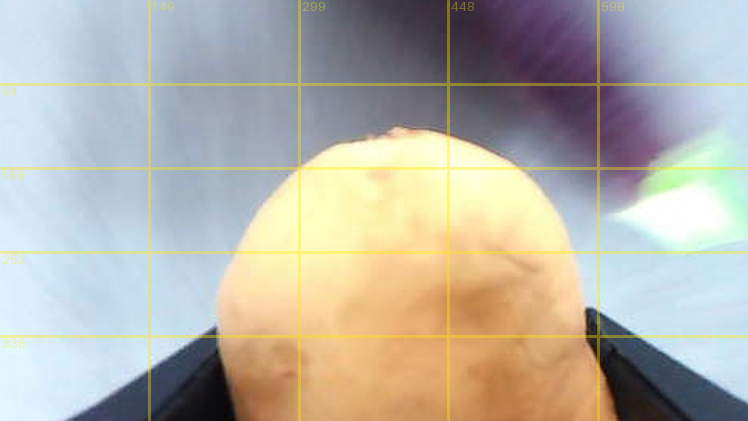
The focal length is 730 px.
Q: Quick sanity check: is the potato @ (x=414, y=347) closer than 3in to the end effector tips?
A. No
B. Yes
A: B
